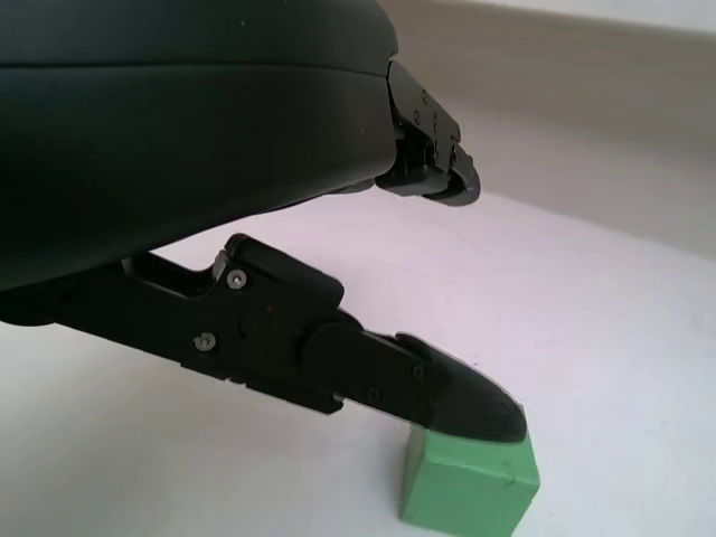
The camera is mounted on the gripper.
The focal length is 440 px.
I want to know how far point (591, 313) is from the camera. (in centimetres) The camera is 35.8 cm from point (591, 313).
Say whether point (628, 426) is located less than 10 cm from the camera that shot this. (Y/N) N
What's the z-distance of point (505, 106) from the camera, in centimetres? About 48.9 cm.
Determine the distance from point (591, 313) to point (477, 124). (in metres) Best guess: 0.259 m.
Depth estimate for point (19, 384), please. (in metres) That's 0.246 m.
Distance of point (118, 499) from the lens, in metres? Roughly 0.200 m.
